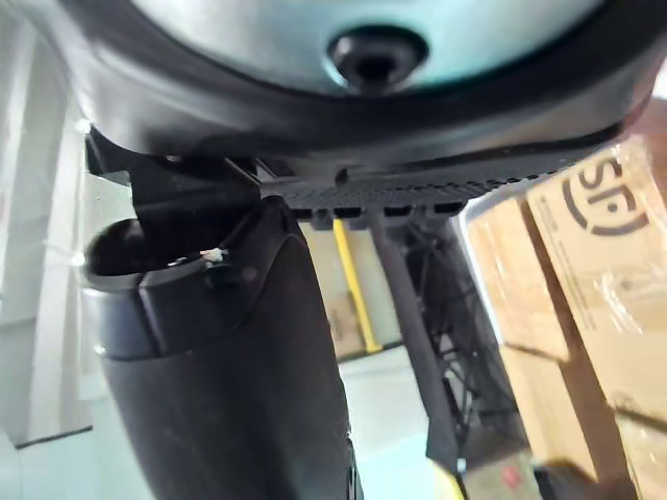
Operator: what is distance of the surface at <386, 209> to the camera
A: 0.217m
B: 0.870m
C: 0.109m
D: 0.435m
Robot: C
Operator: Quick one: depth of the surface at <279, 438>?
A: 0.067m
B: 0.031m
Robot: A
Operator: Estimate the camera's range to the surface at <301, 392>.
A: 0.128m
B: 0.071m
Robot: B
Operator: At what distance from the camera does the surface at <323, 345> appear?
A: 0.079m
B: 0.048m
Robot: A
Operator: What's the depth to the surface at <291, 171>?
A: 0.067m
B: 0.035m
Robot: A
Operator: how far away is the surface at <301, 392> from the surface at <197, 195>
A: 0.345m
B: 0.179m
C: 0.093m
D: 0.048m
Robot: D
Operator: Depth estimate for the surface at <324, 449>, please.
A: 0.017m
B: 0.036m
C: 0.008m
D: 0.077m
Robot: D
